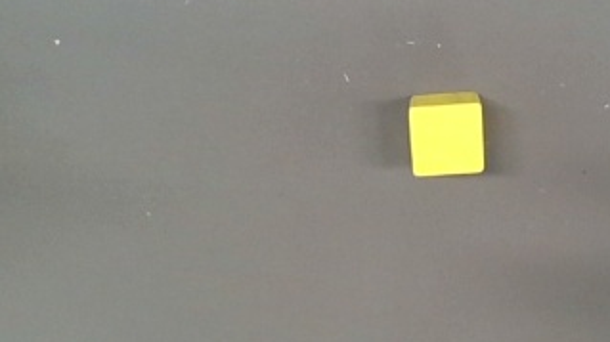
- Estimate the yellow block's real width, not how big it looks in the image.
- 0.049 m
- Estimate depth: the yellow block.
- 0.500 m
